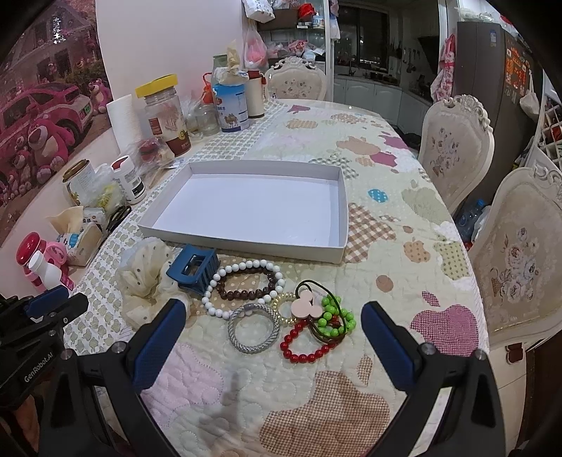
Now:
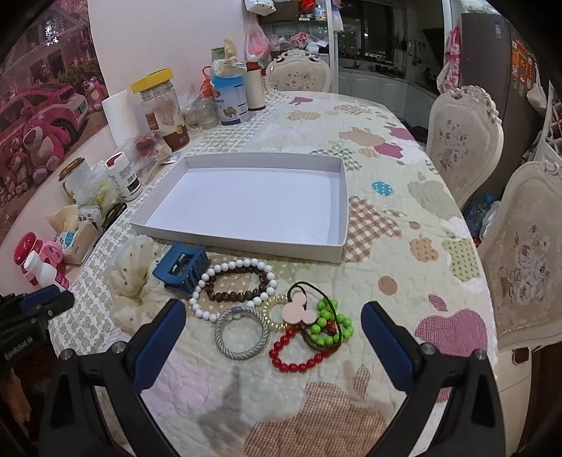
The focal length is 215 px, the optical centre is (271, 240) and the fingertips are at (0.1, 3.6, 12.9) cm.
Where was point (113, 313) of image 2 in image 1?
[125, 313]
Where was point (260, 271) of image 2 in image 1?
[268, 271]
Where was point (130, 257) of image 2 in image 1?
[143, 258]
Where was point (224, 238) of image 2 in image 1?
[233, 241]
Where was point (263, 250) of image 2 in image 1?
[270, 252]
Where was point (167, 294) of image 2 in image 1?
[180, 293]
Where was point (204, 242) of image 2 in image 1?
[213, 245]
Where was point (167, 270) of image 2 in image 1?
[180, 270]
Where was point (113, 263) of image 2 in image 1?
[125, 264]
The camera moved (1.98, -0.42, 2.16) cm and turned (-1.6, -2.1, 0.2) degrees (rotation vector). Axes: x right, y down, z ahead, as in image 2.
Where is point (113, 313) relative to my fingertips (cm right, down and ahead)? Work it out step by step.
Match in image 1: (125, 313)
Lens distortion: too large to triangulate
Estimated depth ≈ 20.1 cm
Right of the camera ≈ -19.4 cm
Down from the camera ≈ 8.9 cm
From the fingertips = (right, down, depth) - fingertips = (-19.4, 8.9, 20.1) - (0.1, 3.6, 12.9) = (-19.5, 5.3, 7.2) cm
Between the fingers? no
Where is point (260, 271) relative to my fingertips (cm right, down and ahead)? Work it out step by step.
Match in image 1: (268, 271)
Lens distortion: small
With the camera's turn undone = (268, 271) rotated by (1.6, 2.1, -0.2) degrees = (276, 265)
Disparity in x = 276 - 260 = 16 px
Pixels from centre = 276 - 271 = 5 px
Depth = (focal length × move right - pixels from centre × move ahead) / disparity = (215 × 1.98 - 5 × 2.16) / 16 = (425.7 - 10.8) / 16 = 414.9 / 16 = 25.9 cm
Right of the camera = (x - centre x) × depth / focal length = (260 - 271) × 25.9 / 215 = -1.3 cm
Down from the camera = (y - centre y) × depth / focal length = (271 - 240) × 25.9 / 215 = 3.7 cm
From the fingertips = (right, down, depth) - fingertips = (-1.3, 3.7, 25.9) - (0.1, 3.6, 12.9) = (-1.4, 0.1, 13.0) cm
Between the fingers? no
